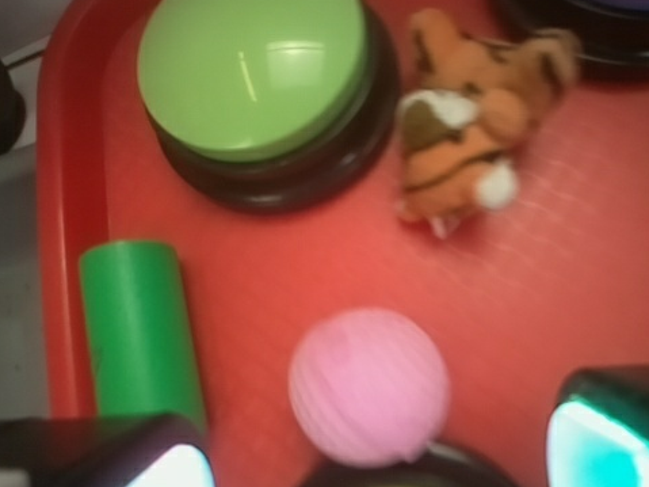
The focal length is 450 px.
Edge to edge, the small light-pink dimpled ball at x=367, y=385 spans 0.04m.
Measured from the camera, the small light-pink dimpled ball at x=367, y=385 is 0.11m away.
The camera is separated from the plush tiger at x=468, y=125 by 0.12m.
